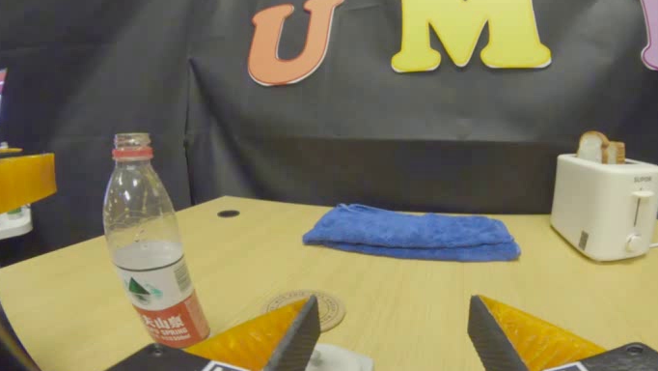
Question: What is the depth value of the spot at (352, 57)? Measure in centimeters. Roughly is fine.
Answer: Looking through the camera, the spot at (352, 57) is about 70 cm away.

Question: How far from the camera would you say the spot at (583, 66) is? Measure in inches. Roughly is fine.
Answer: The range from the camera to the spot at (583, 66) is 16 in.

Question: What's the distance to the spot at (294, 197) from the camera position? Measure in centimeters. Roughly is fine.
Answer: Relative to the camera, the spot at (294, 197) sits at a depth of 85 cm.

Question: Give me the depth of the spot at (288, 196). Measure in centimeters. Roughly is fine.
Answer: The estimated depth of the spot at (288, 196) from the camera is 86 cm.

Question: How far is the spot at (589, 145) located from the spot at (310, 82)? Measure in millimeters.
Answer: The straight-line distance between the spot at (589, 145) and the spot at (310, 82) is 666 mm.

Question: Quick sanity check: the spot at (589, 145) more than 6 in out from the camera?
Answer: yep

